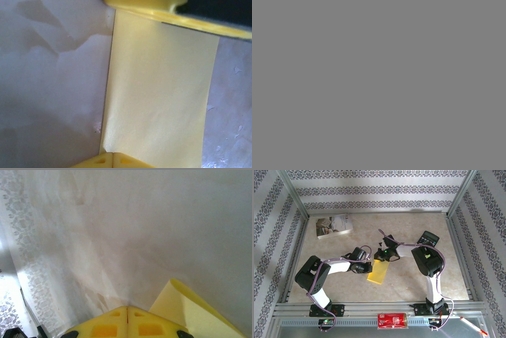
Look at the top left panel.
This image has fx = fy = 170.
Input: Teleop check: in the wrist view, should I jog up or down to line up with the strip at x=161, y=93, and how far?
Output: 3.3 centimeters up
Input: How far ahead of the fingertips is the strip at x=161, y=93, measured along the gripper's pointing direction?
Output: approximately 1.9 centimeters
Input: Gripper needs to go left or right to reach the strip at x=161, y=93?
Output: right
